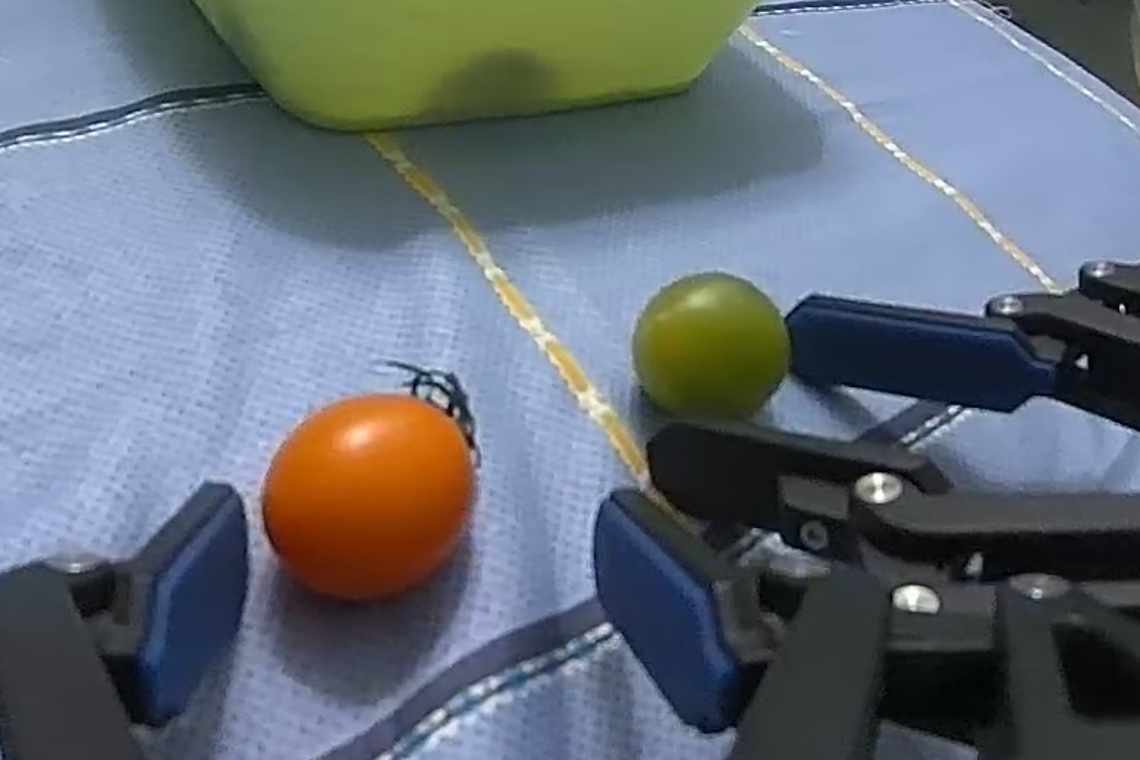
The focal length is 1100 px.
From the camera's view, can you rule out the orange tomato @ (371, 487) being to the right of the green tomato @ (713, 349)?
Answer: Yes.
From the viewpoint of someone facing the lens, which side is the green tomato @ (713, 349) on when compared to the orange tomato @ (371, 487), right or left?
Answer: Left.
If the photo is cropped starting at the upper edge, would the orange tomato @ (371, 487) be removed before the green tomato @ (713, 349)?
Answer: No.
